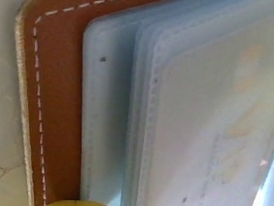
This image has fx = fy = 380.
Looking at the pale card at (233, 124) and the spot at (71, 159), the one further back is the pale card at (233, 124).
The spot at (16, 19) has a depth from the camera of 6.1 cm.
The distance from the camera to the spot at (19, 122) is 7.3 cm.
